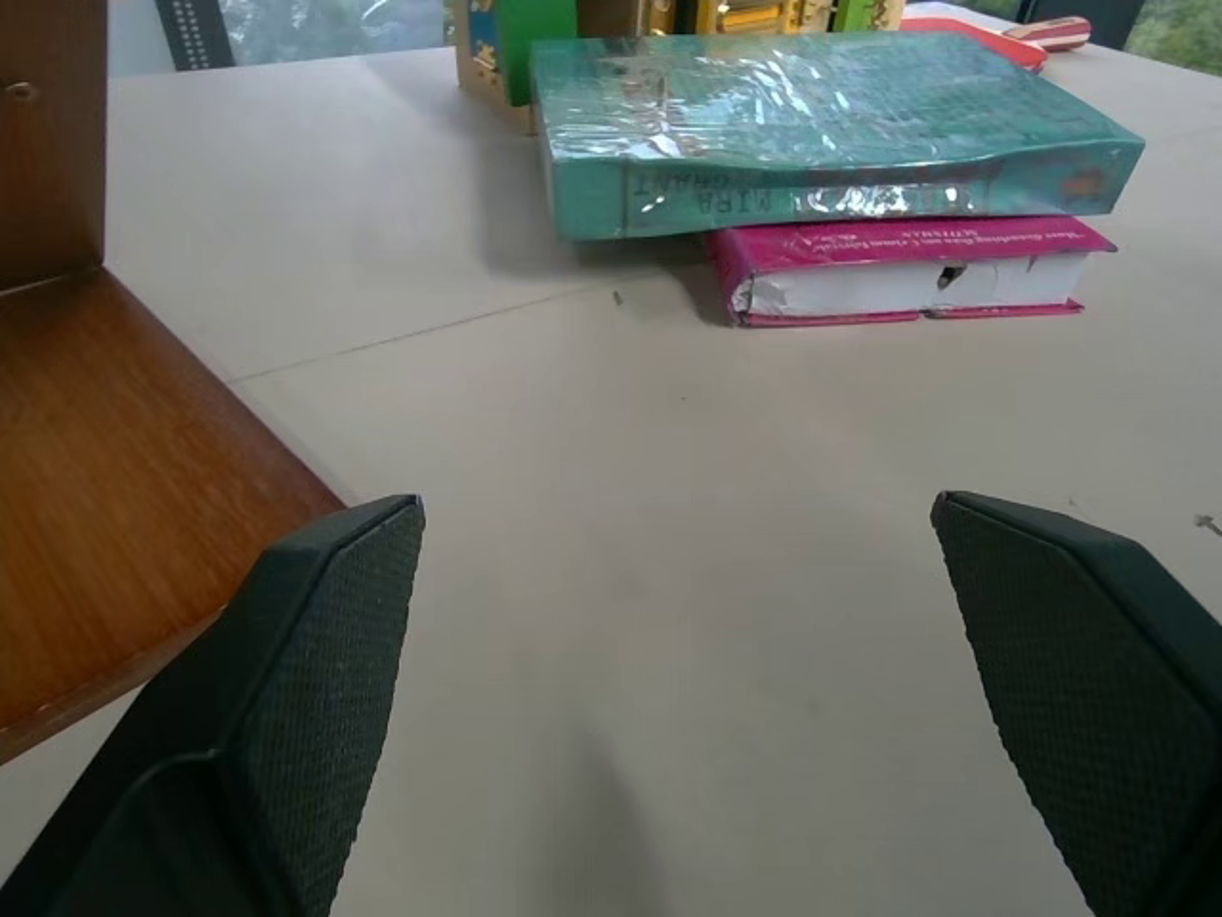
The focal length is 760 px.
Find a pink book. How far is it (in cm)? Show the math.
Position in the image: (791, 276)
Edges: (910, 221), (914, 318)
Apparent size = sqrt((914 - 910)**2 + (318 - 221)**2) = 97 px
True size ~ 3.8 cm
Depth = focal length * true size / apparent size = 760 * 3.8 / 97 = 29.8 cm
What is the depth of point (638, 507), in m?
0.208
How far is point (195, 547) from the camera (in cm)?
17.8
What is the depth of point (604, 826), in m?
0.142
